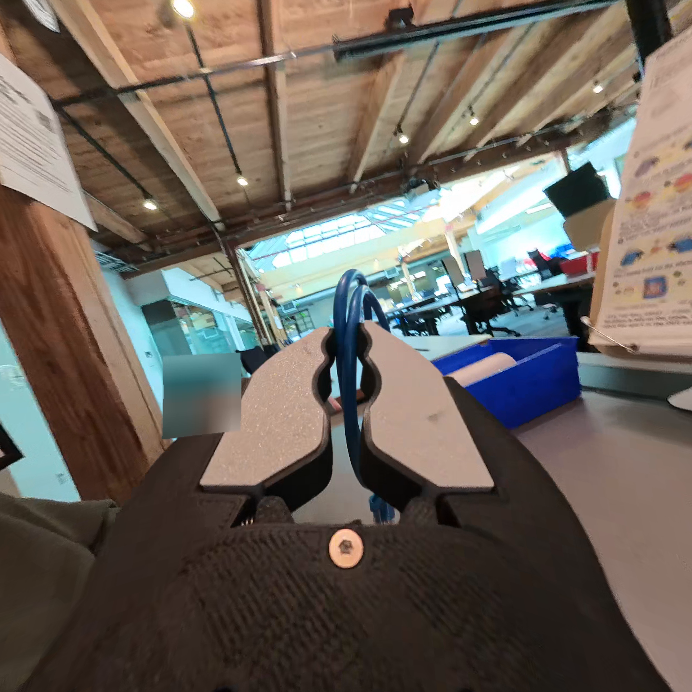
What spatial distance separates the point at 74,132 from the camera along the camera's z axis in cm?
276.5

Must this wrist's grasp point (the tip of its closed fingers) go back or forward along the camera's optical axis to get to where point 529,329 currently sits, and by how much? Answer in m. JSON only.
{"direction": "forward", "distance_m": 3.906}

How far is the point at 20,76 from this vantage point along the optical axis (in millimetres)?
797

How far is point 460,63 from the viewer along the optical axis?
3.59 metres

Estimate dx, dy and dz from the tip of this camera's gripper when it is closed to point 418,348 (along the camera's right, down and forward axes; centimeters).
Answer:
(30.7, 1.8, 107.7)

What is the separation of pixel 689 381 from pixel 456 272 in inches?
111.26

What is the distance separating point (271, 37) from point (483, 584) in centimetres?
340.1

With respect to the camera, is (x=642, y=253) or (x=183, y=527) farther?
(x=642, y=253)

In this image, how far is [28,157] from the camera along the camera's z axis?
72.7cm

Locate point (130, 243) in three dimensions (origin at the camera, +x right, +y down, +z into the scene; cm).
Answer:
(-355.0, -169.7, 478.7)

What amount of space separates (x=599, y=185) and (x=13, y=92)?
7.601 ft

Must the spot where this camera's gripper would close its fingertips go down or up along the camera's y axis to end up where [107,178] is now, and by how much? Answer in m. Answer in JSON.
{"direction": "up", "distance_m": 1.979}

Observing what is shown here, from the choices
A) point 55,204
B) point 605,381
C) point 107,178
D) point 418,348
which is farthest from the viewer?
point 107,178

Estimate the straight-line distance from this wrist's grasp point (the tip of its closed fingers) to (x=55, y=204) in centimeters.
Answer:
104.5

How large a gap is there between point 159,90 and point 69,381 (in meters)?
3.25

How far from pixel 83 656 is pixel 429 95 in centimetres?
539.1

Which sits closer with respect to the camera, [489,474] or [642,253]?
[489,474]

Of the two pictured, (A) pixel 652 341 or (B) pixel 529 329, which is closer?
(A) pixel 652 341

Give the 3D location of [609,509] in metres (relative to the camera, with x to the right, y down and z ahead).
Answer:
(0.255, 0.158, 0.281)

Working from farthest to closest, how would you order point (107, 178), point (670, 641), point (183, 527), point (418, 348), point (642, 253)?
point (107, 178)
point (418, 348)
point (642, 253)
point (670, 641)
point (183, 527)

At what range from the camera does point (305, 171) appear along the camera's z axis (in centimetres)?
473.3

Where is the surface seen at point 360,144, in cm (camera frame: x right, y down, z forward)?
(22.2, -298.6, 430.7)

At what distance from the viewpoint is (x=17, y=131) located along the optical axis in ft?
2.37

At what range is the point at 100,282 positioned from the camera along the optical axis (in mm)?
832

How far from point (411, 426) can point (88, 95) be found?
128.52 inches

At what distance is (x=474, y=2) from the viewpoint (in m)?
2.85

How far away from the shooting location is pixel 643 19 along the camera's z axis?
570 millimetres
